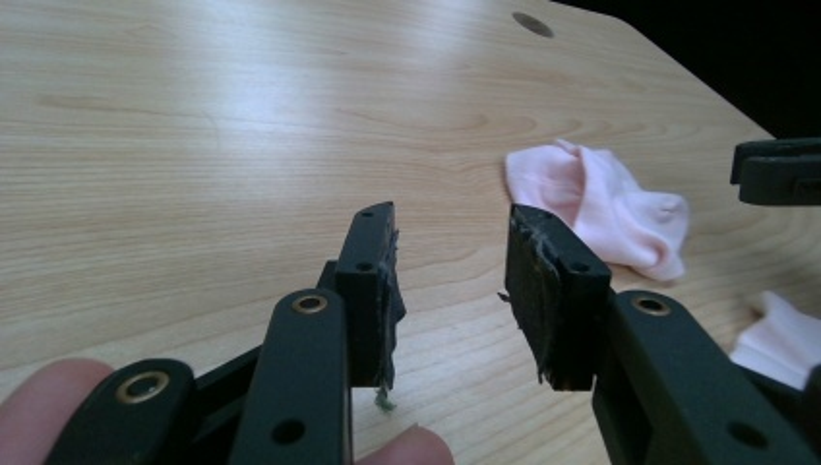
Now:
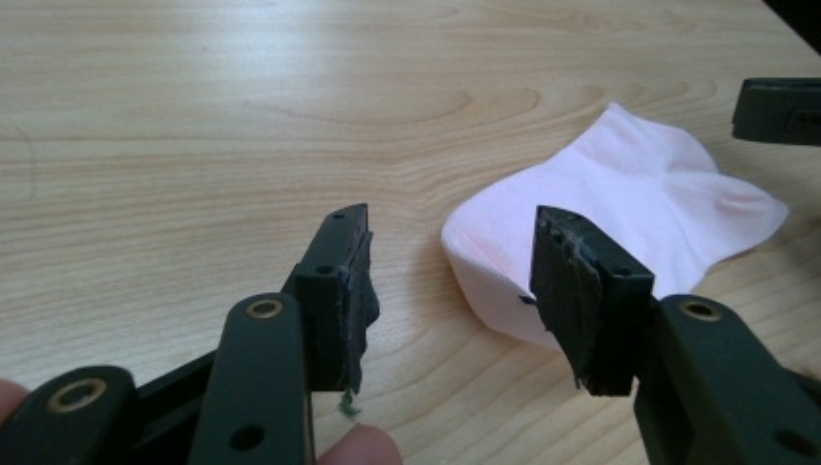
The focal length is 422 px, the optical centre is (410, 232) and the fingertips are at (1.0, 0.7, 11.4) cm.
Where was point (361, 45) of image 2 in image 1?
[406, 81]
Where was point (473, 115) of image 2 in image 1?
[489, 129]
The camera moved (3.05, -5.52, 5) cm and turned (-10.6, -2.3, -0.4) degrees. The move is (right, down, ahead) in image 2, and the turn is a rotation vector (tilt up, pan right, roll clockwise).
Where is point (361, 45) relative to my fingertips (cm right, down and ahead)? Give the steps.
Match in image 1: (406, 81)
Lens distortion: small
Without the rotation = (406, 81) rotated by (10.6, 2.3, 0.4) degrees = (425, -15)
Shift in x = 425 − 361 = 64 px
Pixels from centre = 425 − 410 = 15 px
Depth = (focal length × move right − pixels from centre × move ahead) / shift = (422 × 3.05 − 15 × 5) / 64 = (1287.1 − 75) / 64 = 1212.1 / 64 = 18.9 cm
Right of the camera = (x − centre x) × depth / focal length = (361 − 410) × 18.9 / 422 = -2.2 cm
Down from the camera = (y − centre y) × depth / focal length = (45 − 232) × 18.9 / 422 = -8.4 cm
Offset = (right, down, depth) − fingertips = (-2.2, -8.4, 18.9) − (1.0, 0.7, 11.4) = (-3.2, -9.1, 7.5) cm
Between the fingers? no
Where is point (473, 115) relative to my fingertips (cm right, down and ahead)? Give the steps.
Match in image 1: (489, 129)
Lens distortion: small
Without the rotation = (489, 129) rotated by (10.6, 2.3, 0.4) degrees = (514, 41)
Shift in y = 41 − 115 = -74 px
Pixels from centre = 41 − 232 = -191 px
Depth = (focal length × move down − pixels from centre × move ahead) / shift = (422 × (-5.52) − (-191) × 5) / (-74) = (-2329.44 − (-955)) / (-74) = -1374.44 / (-74) = 18.6 cm
Right of the camera = (x − centre x) × depth / focal length = (473 − 410) × 18.6 / 422 = 2.8 cm
Down from the camera = (y − centre y) × depth / focal length = (115 − 232) × 18.6 / 422 = -5.2 cm
Offset = (right, down, depth) − fingertips = (2.8, -5.2, 18.6) − (1.0, 0.7, 11.4) = (1.8, -5.9, 7.2) cm
Between the fingers? no
